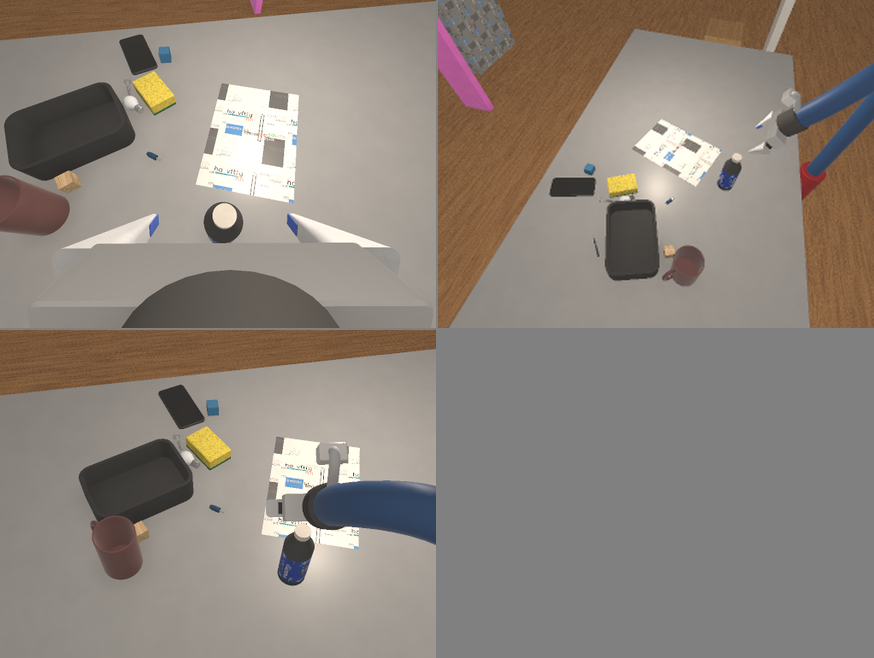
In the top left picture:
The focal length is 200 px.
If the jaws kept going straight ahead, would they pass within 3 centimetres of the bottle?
no
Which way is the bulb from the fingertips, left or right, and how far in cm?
left: 21 centimetres
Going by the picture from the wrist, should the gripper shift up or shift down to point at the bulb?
up
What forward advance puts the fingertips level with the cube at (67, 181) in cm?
roughly 26 centimetres
